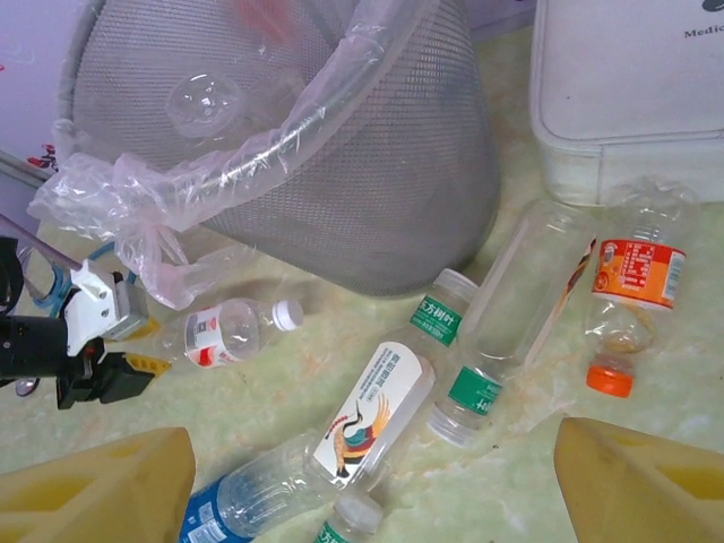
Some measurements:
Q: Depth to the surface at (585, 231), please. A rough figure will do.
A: Depth: 36 cm.
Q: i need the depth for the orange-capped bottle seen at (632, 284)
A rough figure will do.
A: 31 cm.
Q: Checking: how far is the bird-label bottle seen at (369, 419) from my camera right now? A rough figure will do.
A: I'd say 35 cm.
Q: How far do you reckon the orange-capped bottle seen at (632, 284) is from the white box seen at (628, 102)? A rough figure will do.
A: Looks like 13 cm.
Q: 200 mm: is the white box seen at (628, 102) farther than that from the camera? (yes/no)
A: yes
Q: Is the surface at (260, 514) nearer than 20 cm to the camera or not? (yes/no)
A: no
